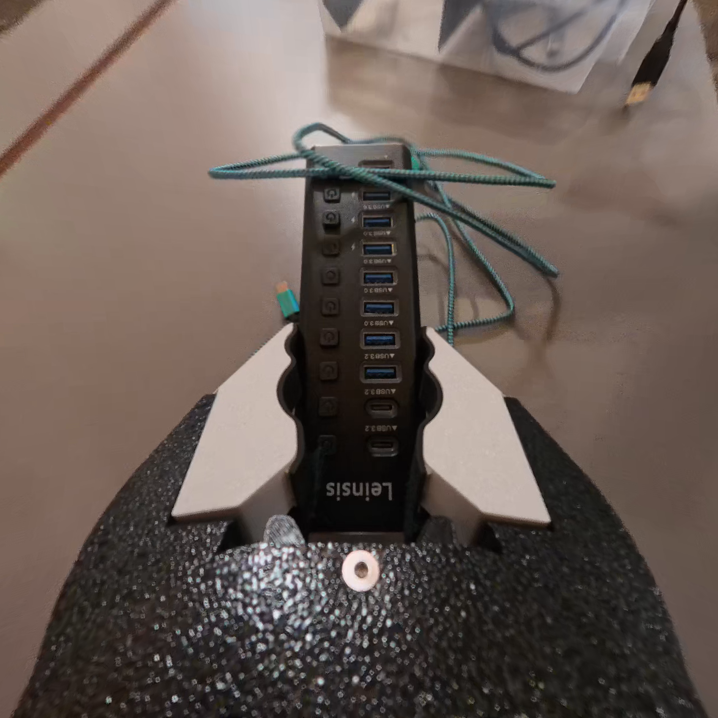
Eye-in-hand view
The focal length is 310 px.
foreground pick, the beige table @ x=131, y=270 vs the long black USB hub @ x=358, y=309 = long black USB hub
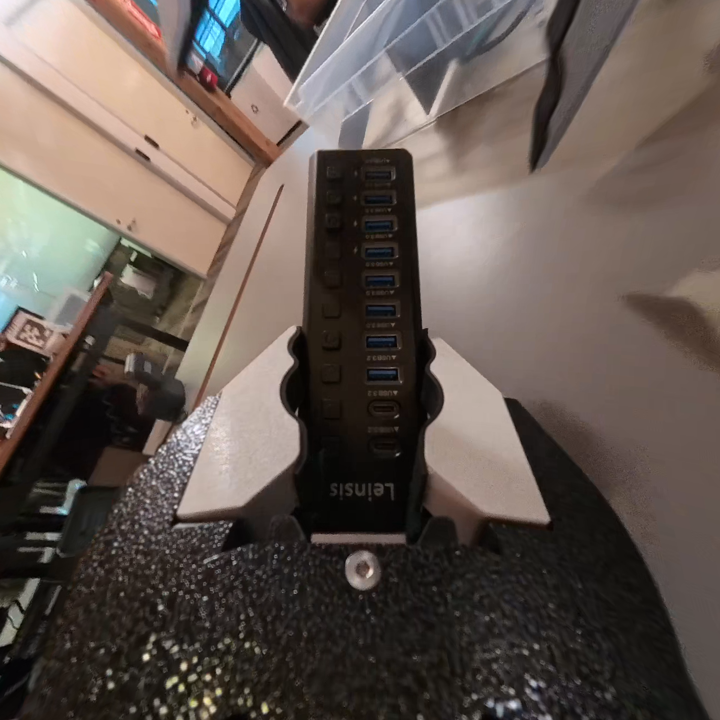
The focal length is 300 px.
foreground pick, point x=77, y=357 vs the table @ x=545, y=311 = table @ x=545, y=311
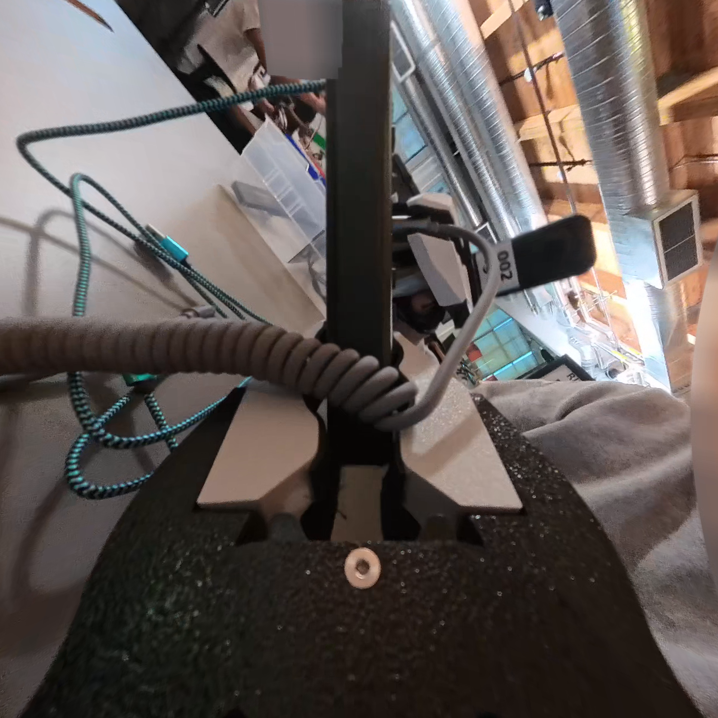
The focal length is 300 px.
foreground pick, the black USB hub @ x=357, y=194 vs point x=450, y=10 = black USB hub @ x=357, y=194
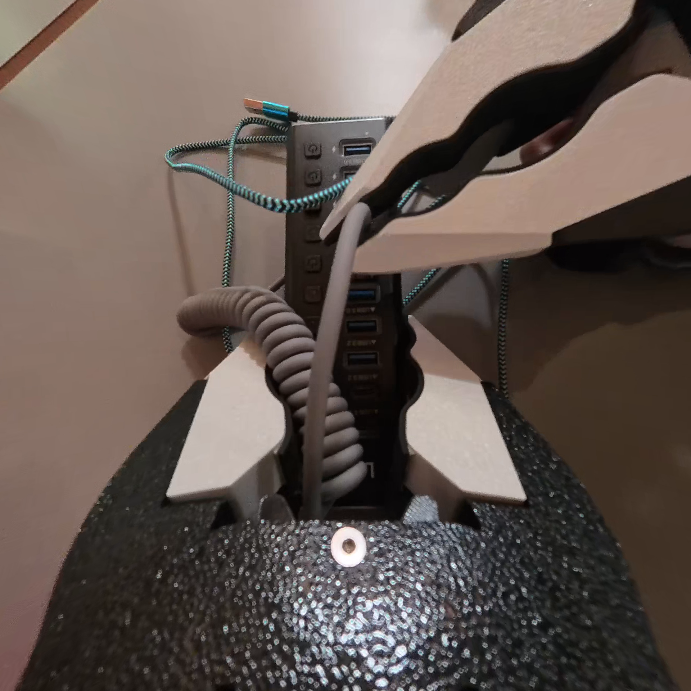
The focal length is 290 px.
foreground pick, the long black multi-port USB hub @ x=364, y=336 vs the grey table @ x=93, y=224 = long black multi-port USB hub
